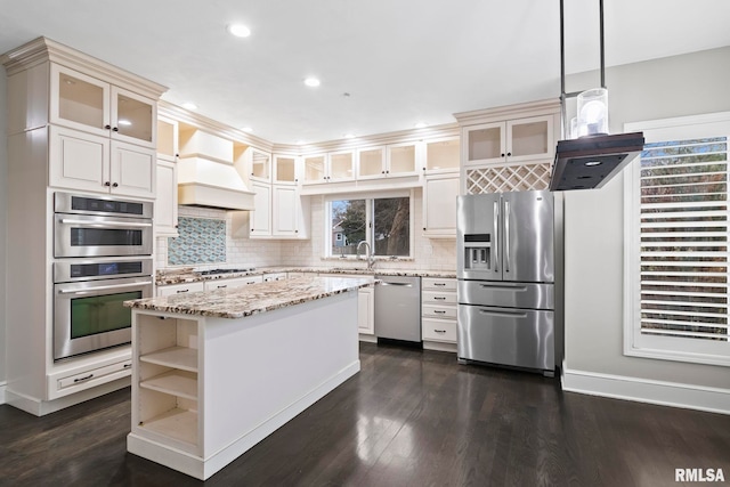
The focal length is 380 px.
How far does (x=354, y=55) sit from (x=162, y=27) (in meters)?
1.31

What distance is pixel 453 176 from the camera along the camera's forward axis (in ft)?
14.8

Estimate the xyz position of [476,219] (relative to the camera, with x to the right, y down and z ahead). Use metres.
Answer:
(1.14, -0.25, 3.88)

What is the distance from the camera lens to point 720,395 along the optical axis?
9.13 feet

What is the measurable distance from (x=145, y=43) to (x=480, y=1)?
229cm

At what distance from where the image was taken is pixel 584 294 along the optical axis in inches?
125

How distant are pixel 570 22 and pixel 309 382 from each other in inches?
122

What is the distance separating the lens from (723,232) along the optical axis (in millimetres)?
2795

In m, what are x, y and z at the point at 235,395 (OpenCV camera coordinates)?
(-0.75, 0.88, 2.19)

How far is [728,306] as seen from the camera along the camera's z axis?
2.77 meters

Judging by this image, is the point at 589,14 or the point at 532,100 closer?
the point at 589,14

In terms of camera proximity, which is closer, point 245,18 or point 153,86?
point 245,18

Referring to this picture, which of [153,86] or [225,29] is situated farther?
[153,86]

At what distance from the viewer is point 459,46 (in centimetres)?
274

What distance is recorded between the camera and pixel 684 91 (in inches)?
115

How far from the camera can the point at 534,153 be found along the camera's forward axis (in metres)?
3.94

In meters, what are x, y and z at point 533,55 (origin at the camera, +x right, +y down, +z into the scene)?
(1.28, -1.43, 2.88)

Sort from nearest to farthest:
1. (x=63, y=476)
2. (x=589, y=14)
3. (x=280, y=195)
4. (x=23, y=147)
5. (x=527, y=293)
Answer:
(x=63, y=476)
(x=589, y=14)
(x=23, y=147)
(x=527, y=293)
(x=280, y=195)

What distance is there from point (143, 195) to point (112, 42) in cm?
119

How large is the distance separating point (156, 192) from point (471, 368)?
11.4 feet

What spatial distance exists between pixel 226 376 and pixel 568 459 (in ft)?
6.63

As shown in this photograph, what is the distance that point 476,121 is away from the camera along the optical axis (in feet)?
13.5

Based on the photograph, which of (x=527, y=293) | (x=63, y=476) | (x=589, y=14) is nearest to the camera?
(x=63, y=476)
